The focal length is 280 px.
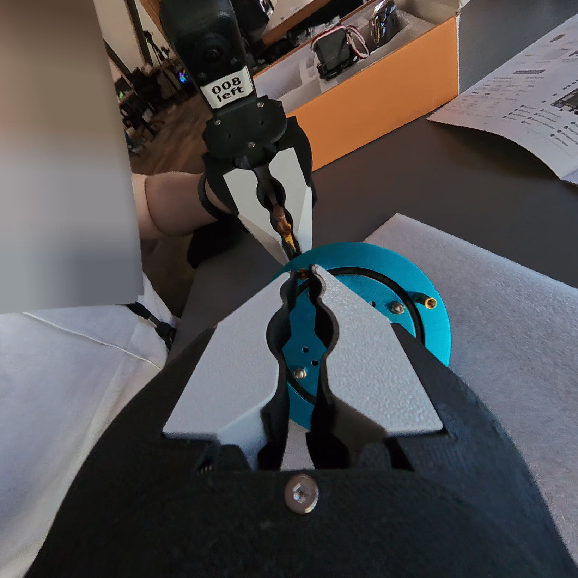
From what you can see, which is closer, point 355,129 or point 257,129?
point 257,129

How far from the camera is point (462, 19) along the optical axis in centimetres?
49.7

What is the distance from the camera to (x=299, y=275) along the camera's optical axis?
155mm

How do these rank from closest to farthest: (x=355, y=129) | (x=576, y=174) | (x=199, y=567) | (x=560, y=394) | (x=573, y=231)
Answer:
(x=199, y=567) < (x=560, y=394) < (x=573, y=231) < (x=576, y=174) < (x=355, y=129)

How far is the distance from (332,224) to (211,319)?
0.597 ft

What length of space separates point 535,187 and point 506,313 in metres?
0.127

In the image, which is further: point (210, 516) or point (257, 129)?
point (257, 129)

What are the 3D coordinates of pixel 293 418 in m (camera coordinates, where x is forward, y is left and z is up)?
(0.174, -0.004, -0.080)

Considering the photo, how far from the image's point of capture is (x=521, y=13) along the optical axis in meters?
0.409

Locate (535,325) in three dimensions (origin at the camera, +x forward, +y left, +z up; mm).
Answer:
(168, -155, -23)

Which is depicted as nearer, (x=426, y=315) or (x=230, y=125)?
(x=426, y=315)

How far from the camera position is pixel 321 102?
362 mm

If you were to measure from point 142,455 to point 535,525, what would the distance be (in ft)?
0.247

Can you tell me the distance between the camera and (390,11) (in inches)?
16.40

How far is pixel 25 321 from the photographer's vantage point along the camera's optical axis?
251mm

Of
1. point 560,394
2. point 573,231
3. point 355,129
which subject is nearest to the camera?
point 560,394

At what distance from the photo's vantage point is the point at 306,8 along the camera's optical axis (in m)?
1.130

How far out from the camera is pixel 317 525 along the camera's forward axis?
0.045 metres

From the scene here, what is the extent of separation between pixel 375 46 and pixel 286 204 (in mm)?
415

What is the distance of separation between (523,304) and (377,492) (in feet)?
0.633

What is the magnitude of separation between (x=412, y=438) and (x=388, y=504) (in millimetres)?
17

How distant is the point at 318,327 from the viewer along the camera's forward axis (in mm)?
107

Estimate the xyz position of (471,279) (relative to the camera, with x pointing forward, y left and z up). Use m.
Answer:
(0.207, -0.139, 0.007)
